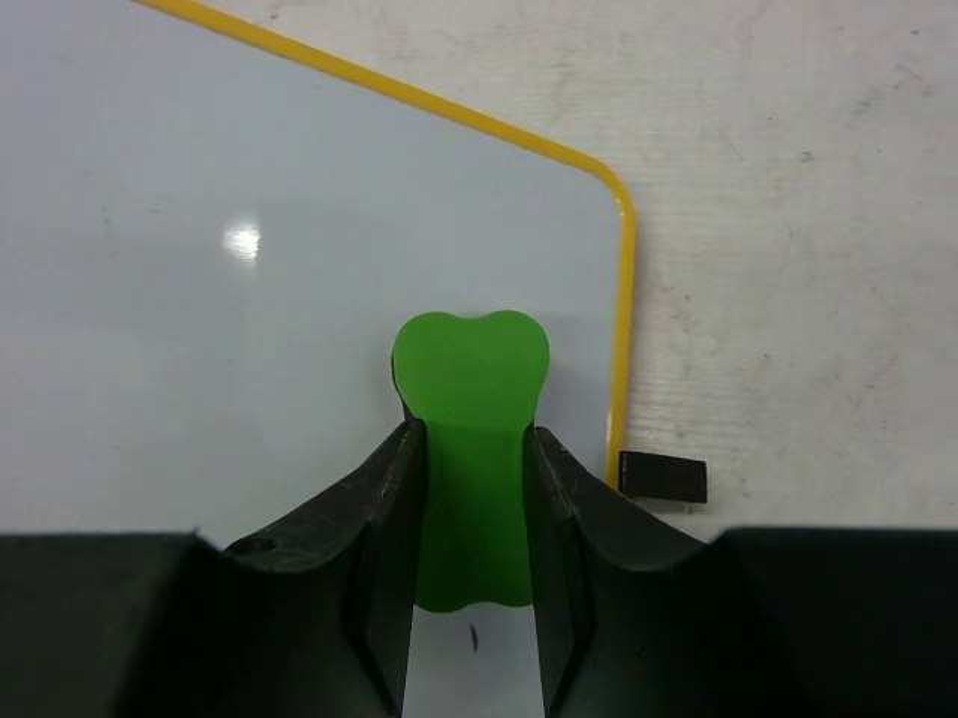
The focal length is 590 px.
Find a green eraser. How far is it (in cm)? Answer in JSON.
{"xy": [470, 374], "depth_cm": 14.3}
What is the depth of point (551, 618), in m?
0.085
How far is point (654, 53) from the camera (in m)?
0.239
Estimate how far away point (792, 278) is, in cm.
20.3
